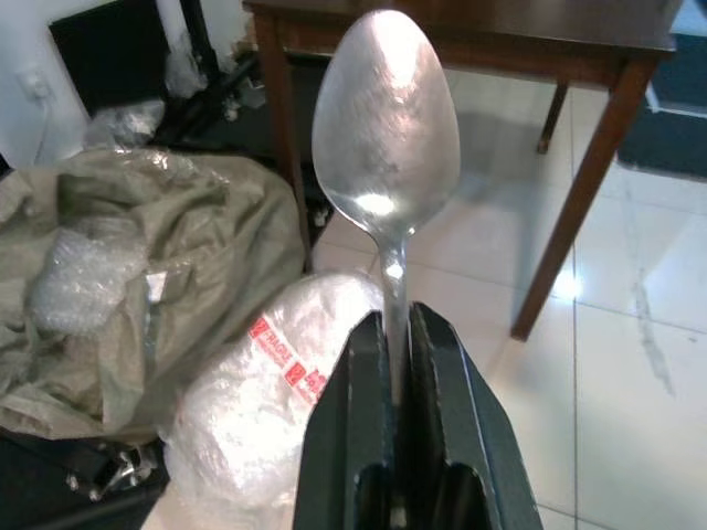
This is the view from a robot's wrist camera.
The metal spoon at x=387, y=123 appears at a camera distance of 11.0 cm.
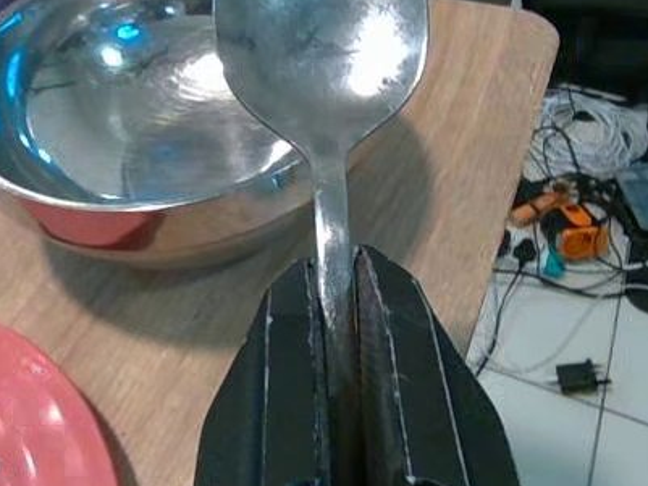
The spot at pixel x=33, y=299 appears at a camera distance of 25.4 cm.
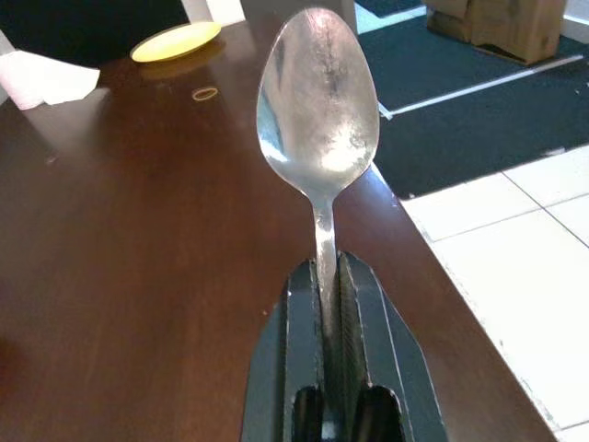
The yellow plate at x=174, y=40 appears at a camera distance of 78.1 cm.
